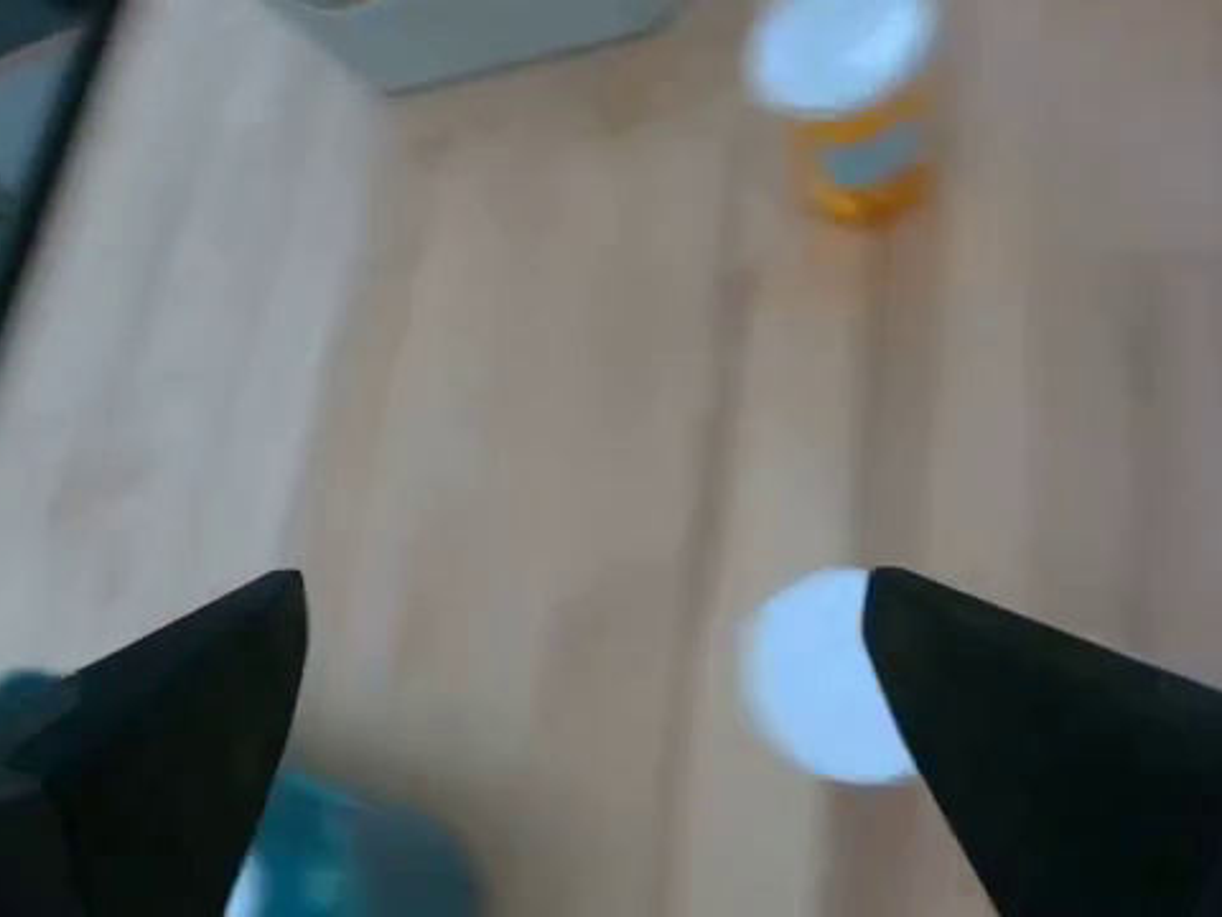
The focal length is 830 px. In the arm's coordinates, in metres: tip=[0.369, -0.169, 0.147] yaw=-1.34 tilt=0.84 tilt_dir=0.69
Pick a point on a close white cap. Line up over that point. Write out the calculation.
Close white cap: at (818, 704)
Where the gripper would land: (748, 685)
Error right in the image ≈ 0.014 m
Error up in the image ≈ -0.005 m
Image right, in the arm's axes = (cos(yaw), sin(yaw)) = (cos(-1.34), sin(-1.34)) = (0.229, -0.973)
Image up, in the arm's axes = (-sin(yaw), cos(yaw)) = (0.973, 0.229)
Move = error right × image right + error up × image up = 0.014 × (0.229, -0.973) + (-0.005) × (0.973, 0.229) = (-0.002, -0.015) m
Target = tip + move = (0.369, -0.169) + (-0.002, -0.015) = (0.367, -0.184) m
Distance to move = √((-0.002)² + (-0.015)²) = 0.015 m
Already lined up (within 0.02 m)? 0.015 < 0.02, so yes
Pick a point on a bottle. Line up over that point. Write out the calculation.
Bottle: at (841, 52)
Where the gripper would land: (748, 685)
Error right in the image ≈ 0.045 m
Error up in the image ≈ 0.167 m
Image right, in the arm's axes = (cos(yaw), sin(yaw)) = (cos(-1.34), sin(-1.34)) = (0.229, -0.973)
Image up, in the arm's axes = (-sin(yaw), cos(yaw)) = (0.973, 0.229)
Move = error right × image right + error up × image up = 0.045 × (0.229, -0.973) + 0.167 × (0.973, 0.229) = (0.173, -0.006) m
Target = tip + move = (0.369, -0.169) + (0.173, -0.006) = (0.542, -0.175) m
Distance to move = √(0.173² + (-0.006)²) = 0.173 m
Already lined up (within 0.02 m)? 0.173 ≥ 0.02, so no
